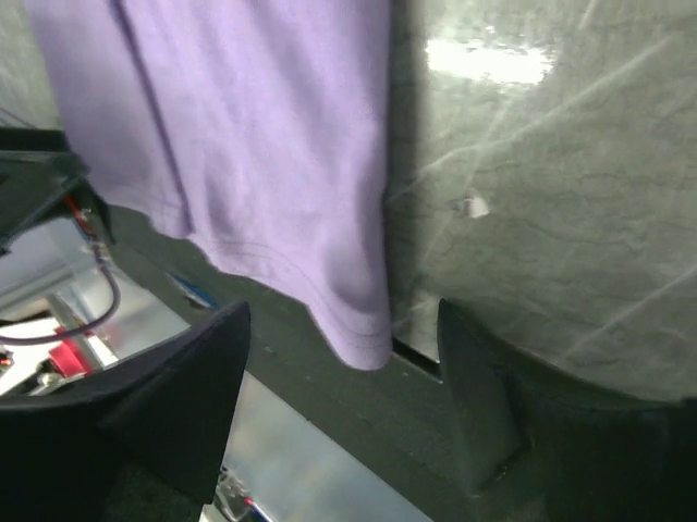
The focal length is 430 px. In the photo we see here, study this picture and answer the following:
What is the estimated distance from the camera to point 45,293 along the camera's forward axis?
698 millimetres

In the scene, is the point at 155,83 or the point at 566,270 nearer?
the point at 566,270

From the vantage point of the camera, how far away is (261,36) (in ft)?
0.388

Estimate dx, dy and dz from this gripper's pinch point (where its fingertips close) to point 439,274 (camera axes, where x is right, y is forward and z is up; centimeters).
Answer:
(3.3, -0.7, 1.3)

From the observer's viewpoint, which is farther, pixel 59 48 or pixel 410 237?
pixel 59 48

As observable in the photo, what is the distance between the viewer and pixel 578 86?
0.088 meters

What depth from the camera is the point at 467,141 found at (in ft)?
0.365

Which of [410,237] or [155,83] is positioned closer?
[410,237]

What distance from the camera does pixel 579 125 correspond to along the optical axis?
9.1cm

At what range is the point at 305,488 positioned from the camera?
0.388 m

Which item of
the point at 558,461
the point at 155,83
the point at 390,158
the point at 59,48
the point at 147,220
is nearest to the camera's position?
the point at 558,461

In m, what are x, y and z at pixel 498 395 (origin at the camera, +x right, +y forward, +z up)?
(0.027, 0.081, -0.026)

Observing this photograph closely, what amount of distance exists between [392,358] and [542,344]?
71mm

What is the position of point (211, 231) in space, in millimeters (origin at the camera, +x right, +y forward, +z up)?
(-67, 198, 13)

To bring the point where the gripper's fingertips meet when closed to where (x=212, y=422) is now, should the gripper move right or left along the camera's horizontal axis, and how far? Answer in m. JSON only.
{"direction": "left", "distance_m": 0.032}

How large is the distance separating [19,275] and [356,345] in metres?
0.732

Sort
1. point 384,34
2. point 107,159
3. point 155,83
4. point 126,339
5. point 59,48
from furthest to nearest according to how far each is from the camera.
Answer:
point 126,339 > point 107,159 > point 59,48 > point 155,83 > point 384,34

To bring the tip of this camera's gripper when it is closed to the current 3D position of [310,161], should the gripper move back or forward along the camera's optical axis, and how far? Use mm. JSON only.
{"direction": "back", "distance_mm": 19}

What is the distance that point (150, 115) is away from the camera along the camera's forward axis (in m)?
0.223

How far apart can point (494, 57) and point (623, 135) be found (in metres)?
0.032

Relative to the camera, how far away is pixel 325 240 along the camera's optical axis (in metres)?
0.150

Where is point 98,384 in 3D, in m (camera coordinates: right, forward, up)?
(-0.048, 0.078, -0.023)

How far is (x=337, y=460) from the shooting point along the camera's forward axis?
294 millimetres

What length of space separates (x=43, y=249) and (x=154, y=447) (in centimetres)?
76.3

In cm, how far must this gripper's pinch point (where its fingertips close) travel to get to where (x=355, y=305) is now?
0.8

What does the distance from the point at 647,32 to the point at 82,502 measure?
0.122 meters
